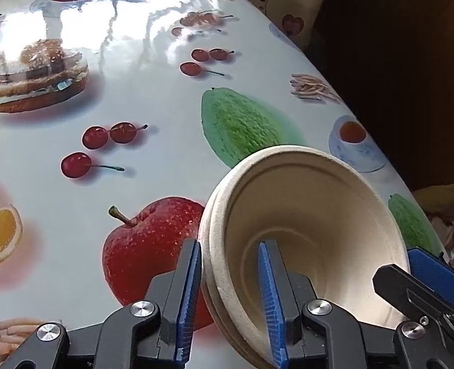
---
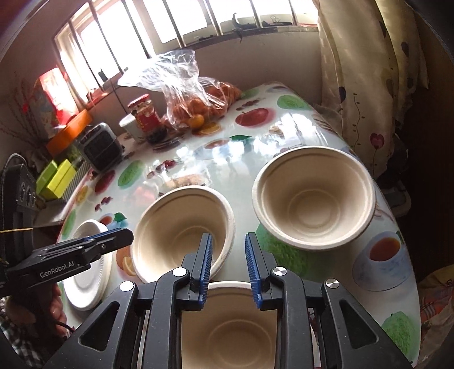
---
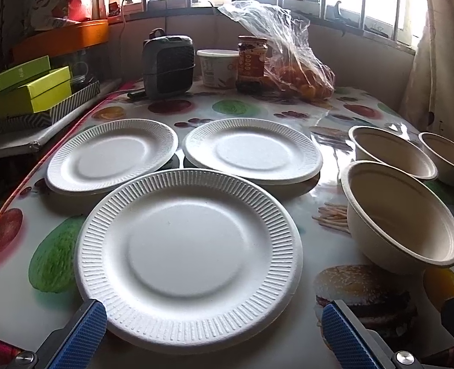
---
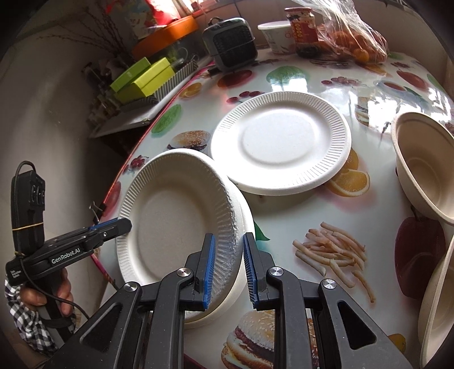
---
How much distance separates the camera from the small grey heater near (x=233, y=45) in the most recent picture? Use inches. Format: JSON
{"result_in": 11.8}

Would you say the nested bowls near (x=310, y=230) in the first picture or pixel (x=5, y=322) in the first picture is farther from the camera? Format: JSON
{"result": "nested bowls near (x=310, y=230) in the first picture"}

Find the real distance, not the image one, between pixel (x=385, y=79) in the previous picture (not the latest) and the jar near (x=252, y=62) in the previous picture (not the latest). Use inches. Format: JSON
{"result_in": 22.3}

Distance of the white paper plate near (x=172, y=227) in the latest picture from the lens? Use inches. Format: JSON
{"result_in": 6.6}

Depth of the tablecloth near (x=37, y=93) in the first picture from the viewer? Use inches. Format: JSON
{"result_in": 7.8}

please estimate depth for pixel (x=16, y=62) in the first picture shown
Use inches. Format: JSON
{"result_in": 7.9}

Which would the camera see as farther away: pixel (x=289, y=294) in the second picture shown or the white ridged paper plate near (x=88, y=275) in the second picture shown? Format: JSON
{"result": "white ridged paper plate near (x=88, y=275) in the second picture shown"}

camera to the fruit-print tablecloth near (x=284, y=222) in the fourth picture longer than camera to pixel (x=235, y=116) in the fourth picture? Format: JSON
{"result": false}

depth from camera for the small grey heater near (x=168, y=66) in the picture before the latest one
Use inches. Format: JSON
{"result_in": 19.3}

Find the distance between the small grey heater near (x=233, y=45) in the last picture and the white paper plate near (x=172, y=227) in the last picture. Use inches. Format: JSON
{"result_in": 15.9}

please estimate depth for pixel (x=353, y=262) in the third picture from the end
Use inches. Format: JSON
{"result_in": 5.5}

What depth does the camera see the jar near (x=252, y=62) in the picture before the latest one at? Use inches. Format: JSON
{"result_in": 21.2}

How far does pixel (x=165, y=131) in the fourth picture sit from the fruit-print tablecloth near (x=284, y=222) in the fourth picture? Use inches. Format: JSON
{"result_in": 11.4}

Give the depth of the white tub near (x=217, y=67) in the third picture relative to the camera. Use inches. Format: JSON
{"result_in": 22.8}

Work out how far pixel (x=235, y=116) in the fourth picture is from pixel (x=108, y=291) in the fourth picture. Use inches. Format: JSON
{"result_in": 13.4}

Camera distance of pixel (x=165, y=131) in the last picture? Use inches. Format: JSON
{"result_in": 12.8}

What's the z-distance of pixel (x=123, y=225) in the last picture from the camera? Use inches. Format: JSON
{"result_in": 7.1}

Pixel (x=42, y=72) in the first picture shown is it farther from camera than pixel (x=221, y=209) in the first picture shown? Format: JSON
{"result": true}

